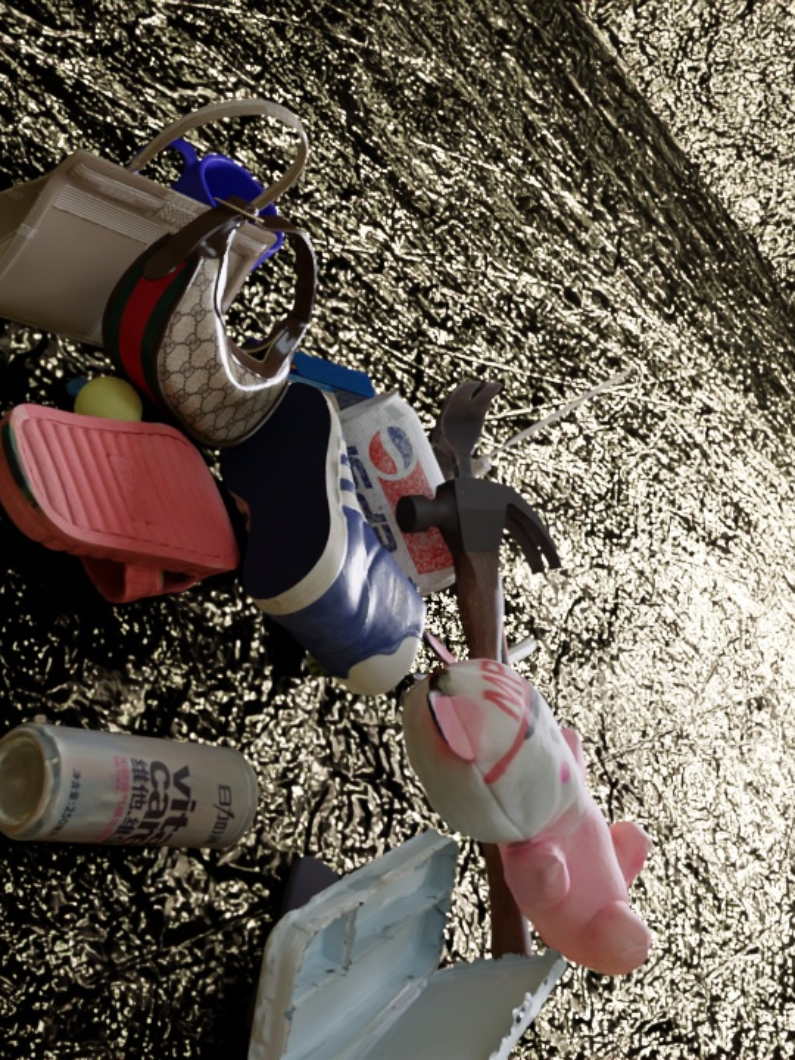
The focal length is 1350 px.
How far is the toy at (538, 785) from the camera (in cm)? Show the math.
Opposite edges: (416, 681), (646, 958)
Actual span parallel to the image plane: about 21.8 cm
Span in the image = sqrt((646 - 416)^2 + (958 - 681)^2) = 360 px
Distance from the camera = focal length * actual span / span in the image = 1350 * 21.8 / 360 = 81.8 cm
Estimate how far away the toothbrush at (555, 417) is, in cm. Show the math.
Opposite edges: (471, 474), (633, 367)
Actual span parallel to the image plane: about 16.1 cm
Span in the image = sqrt((633 - 471)^2 + (474 - 367)^2) = 194 px
Distance from the camera = focal length * actual span / span in the image = 1350 * 16.1 / 194 = 112.0 cm
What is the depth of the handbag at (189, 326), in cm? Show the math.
Opposite edges: (299, 229), (147, 401)
Actual span parallel to the image plane: about 14.0 cm
Span in the image = sqrt((299 - 147)^2 + (401 - 229)^2) = 230 px
Distance from the camera = focal length * actual span / span in the image = 1350 * 14.0 / 230 = 82.2 cm
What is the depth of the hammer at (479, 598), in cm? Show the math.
Opposite edges: (425, 497), (525, 953)
Actual span parallel to the image plane: about 31.0 cm
Span in the image = sqrt((525 - 425)^2 + (953 - 497)^2) = 467 px
Distance from the camera = focal length * actual span / span in the image = 1350 * 31.0 / 467 = 89.6 cm
